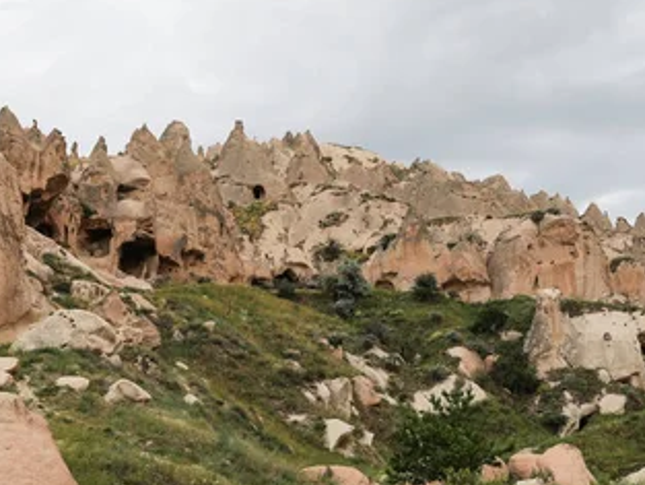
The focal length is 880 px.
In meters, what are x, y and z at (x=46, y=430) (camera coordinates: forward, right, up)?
(13.26, -4.13, -2.81)

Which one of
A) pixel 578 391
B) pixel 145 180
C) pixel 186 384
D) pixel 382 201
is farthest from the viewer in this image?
pixel 382 201

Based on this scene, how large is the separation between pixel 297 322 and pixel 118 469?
2924cm

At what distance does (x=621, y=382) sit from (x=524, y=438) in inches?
334

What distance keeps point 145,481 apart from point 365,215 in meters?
61.3

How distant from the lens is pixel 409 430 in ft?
92.3

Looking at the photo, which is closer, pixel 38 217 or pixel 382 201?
pixel 38 217

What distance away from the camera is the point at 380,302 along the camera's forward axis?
193 ft

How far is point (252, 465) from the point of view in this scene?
72.7ft

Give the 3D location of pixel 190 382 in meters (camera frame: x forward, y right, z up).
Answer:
(30.78, -4.60, -4.90)

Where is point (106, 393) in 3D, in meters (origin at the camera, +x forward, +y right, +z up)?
(24.18, -5.91, -4.12)

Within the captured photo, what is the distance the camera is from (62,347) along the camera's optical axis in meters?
27.6

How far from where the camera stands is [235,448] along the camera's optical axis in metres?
22.6

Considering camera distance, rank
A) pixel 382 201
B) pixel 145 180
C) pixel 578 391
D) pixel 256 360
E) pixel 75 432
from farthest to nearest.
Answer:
pixel 382 201 > pixel 145 180 > pixel 578 391 > pixel 256 360 > pixel 75 432

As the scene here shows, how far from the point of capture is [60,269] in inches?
1492

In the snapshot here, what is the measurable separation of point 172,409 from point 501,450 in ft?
54.5

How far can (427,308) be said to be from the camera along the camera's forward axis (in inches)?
2275

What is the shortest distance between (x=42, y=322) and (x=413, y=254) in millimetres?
40396

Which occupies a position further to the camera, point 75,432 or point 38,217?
point 38,217

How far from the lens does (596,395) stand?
44.5 metres

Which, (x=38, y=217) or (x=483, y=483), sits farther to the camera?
(x=38, y=217)

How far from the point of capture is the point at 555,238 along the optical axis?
212 ft

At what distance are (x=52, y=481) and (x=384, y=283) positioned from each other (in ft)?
177
